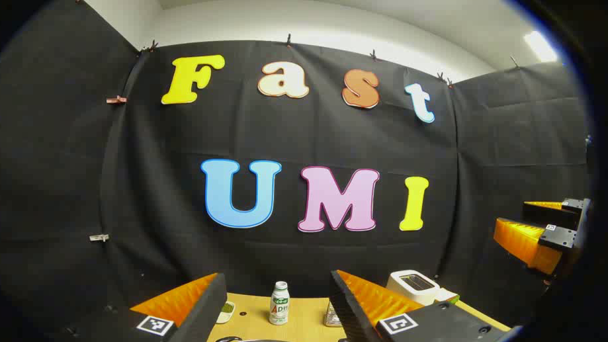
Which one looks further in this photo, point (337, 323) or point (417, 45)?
point (417, 45)

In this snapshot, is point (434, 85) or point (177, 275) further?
point (434, 85)

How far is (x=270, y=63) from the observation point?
971 mm

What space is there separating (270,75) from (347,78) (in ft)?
1.34

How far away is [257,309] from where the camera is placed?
0.63m

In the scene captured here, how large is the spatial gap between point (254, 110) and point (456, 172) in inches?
48.64

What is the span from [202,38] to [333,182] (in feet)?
4.06

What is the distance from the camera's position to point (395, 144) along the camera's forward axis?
1015 mm

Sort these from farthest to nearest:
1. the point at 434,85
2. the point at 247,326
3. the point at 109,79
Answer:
the point at 434,85
the point at 109,79
the point at 247,326

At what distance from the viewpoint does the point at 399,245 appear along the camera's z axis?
0.95m

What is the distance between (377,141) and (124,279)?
1483 mm

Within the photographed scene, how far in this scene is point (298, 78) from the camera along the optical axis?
983 mm

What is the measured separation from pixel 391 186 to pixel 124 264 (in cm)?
137.5

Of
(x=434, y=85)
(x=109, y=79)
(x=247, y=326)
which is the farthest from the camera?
(x=434, y=85)

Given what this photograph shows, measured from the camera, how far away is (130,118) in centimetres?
76.8

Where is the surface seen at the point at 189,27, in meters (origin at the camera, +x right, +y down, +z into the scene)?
(-0.708, -1.113, 0.946)

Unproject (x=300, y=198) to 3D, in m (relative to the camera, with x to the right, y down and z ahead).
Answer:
(-0.016, 0.132, 0.902)

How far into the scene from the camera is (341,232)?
2.991 feet

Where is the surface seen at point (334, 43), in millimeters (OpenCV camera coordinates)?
(218, -886, 1085)

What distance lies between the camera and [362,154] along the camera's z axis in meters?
0.98

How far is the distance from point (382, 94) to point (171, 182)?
1.18 meters

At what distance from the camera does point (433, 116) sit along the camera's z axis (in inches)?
43.15

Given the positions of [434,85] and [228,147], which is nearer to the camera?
[228,147]
